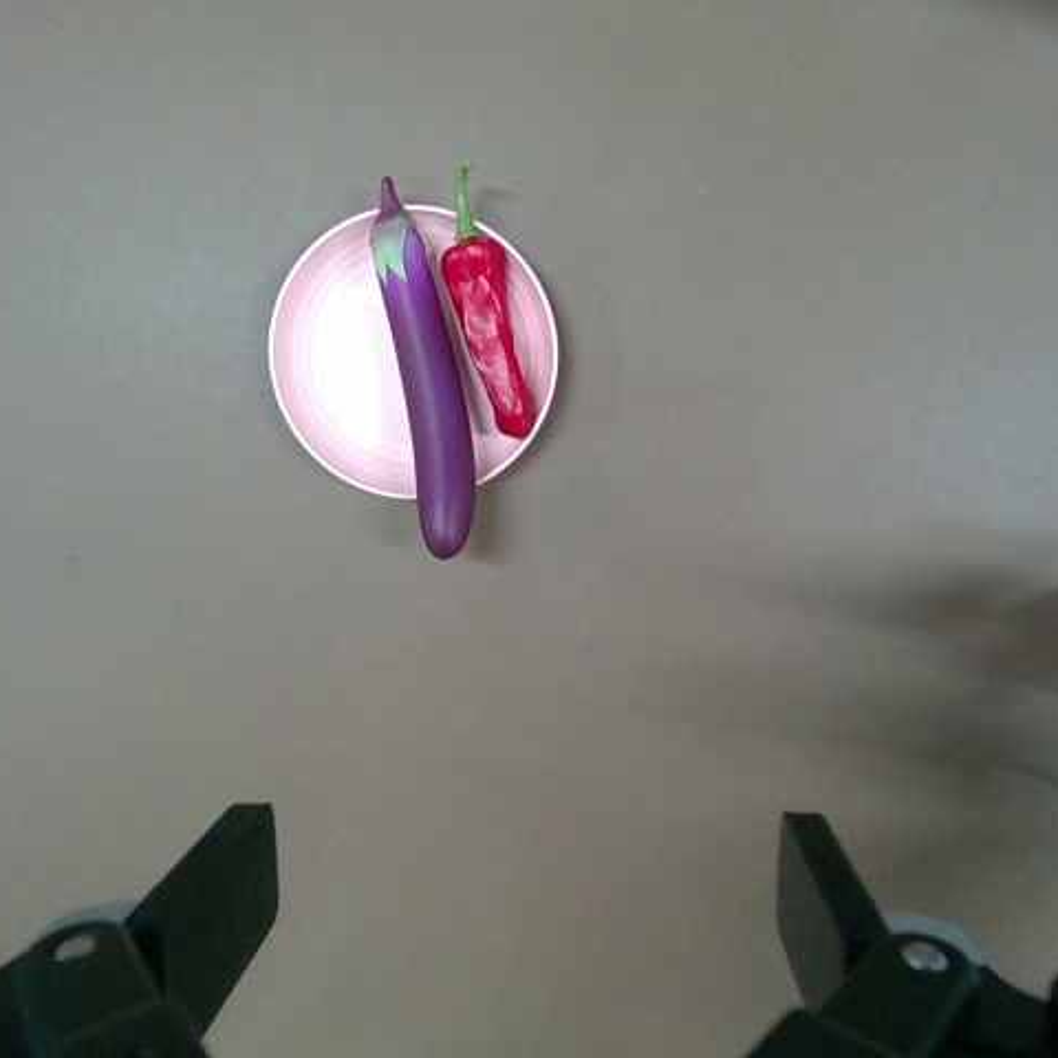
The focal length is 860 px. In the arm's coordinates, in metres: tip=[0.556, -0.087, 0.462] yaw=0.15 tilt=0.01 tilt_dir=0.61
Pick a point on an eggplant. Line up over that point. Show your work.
Eggplant: at (428, 375)
Where the gripper would land: (563, 570)
Gap right in the picture ≈ -0.084 m
Gap up in the picture ≈ 0.136 m
Picture right, in the arm's axes = (cos(yaw), sin(yaw)) = (cos(0.15), sin(0.15)) = (0.989, 0.149)
Picture up, in the arm's axes = (-sin(yaw), cos(yaw)) = (-0.149, 0.989)
Move = gap right × picture right + gap up × picture up = -0.084 × (0.989, 0.149) + 0.136 × (-0.149, 0.989) = (-0.103, 0.122) m
Goal = tip + move = (0.556, -0.087) + (-0.103, 0.122) = (0.453, 0.035) m
Distance to move = √((-0.103)² + 0.122²) = 0.160 m
Lined up before the move (within 0.02 m)? 0.160 ≥ 0.02, so no
